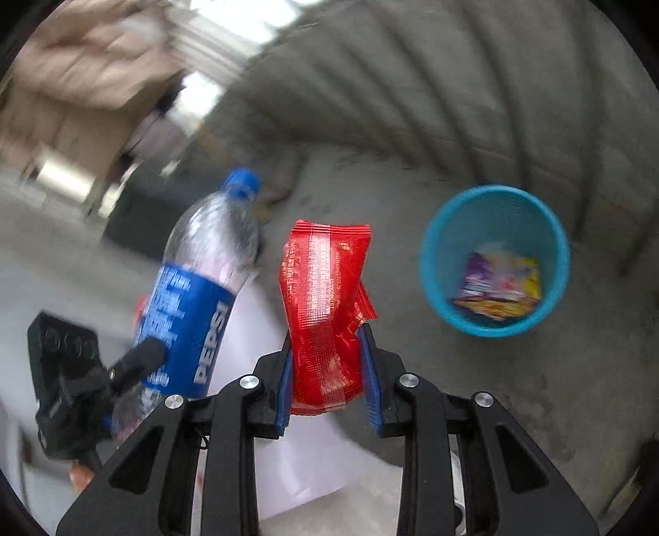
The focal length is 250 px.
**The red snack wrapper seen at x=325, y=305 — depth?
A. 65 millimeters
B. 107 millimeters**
B.

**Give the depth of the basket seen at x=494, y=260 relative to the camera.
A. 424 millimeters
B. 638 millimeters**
A.

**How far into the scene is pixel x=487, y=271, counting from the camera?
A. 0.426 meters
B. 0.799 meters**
A.

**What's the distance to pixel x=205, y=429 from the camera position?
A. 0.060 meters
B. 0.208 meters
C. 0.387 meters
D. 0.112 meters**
A.

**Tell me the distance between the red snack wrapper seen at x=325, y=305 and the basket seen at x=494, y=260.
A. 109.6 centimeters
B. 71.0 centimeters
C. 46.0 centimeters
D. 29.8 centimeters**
C.

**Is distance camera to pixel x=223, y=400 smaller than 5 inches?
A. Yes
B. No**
A.

